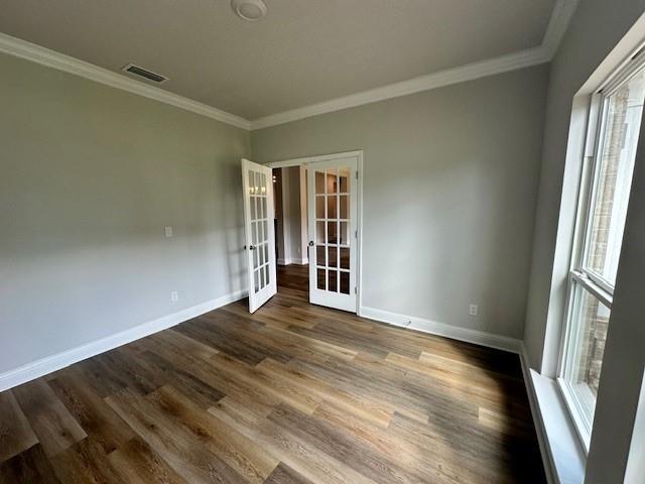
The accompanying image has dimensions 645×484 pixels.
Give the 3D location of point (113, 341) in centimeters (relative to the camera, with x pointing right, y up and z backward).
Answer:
(-210, -99, -263)

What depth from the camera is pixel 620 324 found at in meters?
0.86

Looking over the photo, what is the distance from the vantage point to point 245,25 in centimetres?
183

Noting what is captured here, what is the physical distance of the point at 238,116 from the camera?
12.0 feet

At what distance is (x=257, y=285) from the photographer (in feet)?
12.0

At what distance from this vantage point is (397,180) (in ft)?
9.33

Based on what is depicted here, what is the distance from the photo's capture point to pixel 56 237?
225 centimetres

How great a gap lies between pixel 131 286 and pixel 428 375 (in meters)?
3.01

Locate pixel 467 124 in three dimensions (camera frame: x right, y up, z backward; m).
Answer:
(1.35, 1.10, -2.46)

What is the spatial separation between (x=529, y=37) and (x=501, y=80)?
1.12 ft

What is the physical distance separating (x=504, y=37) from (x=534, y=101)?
1.90 ft

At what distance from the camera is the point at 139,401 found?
1.92 metres

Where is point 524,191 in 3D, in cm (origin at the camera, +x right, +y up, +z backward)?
(176, 44, -228)

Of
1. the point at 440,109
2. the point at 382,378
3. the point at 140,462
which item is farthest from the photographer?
the point at 440,109

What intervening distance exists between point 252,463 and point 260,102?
133 inches

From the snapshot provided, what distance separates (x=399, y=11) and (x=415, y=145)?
1.22 metres

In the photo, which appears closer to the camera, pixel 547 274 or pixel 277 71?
pixel 547 274

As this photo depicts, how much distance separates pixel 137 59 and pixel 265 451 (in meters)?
3.10

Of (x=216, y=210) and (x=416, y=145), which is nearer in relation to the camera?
(x=416, y=145)

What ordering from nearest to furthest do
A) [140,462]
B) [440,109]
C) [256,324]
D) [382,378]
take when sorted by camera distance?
1. [140,462]
2. [382,378]
3. [440,109]
4. [256,324]

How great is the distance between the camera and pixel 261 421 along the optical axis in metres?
1.73

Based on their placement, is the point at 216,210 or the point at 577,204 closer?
the point at 577,204

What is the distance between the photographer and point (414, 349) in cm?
254
